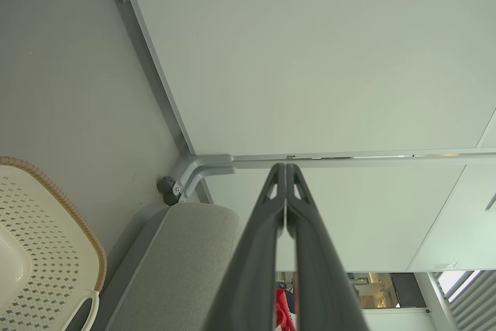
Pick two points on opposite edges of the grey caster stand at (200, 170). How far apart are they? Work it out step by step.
Actual size ≈ 29.8 cm
Opposite edges: (160, 192), (230, 155)
Apparent size = √((230 − 160)² + (192 − 155)²) = 79 px
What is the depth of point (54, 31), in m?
0.465
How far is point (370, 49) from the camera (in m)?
0.671
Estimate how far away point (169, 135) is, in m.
0.899
